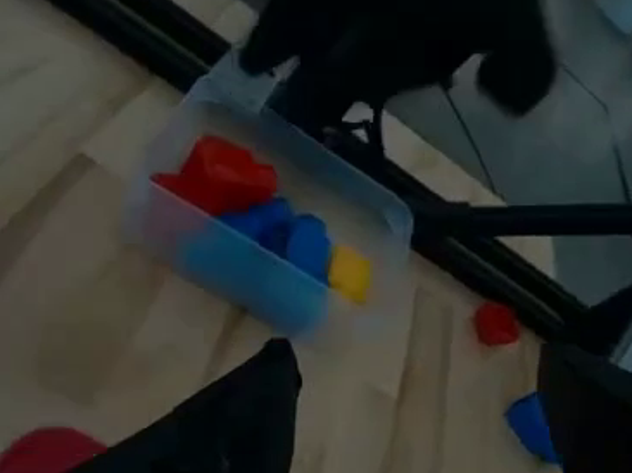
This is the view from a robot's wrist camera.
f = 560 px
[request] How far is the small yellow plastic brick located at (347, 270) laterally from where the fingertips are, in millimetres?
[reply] Looks like 30 millimetres left.
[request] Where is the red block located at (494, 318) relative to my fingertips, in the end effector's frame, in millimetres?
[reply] Move 102 millimetres right, 163 millimetres down and 381 millimetres forward.
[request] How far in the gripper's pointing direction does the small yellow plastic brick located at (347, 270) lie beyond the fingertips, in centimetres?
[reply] Around 29.0 centimetres forward.
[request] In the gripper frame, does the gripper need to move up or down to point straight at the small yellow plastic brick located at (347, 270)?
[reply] The gripper should go down.
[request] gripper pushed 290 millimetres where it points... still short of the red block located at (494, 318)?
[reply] Yes.
